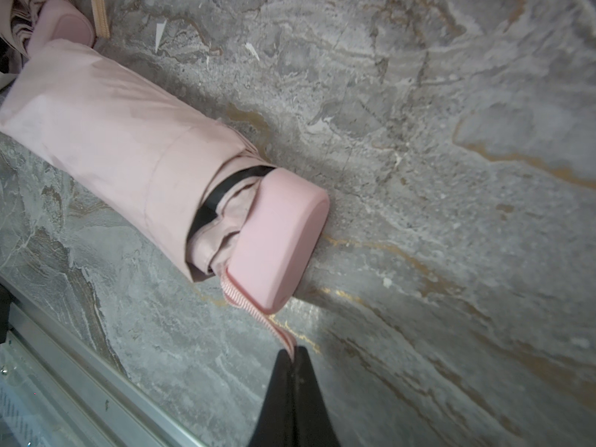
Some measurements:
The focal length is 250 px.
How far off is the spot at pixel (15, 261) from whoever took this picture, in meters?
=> approximately 0.265 meters
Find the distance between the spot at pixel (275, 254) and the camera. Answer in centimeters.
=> approximately 9.0 centimeters
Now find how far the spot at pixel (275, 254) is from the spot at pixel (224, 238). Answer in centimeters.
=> approximately 2.1 centimeters
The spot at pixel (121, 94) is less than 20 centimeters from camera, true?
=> yep
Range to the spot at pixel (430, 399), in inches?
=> approximately 3.7 inches
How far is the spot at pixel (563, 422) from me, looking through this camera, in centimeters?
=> approximately 7.9 centimeters
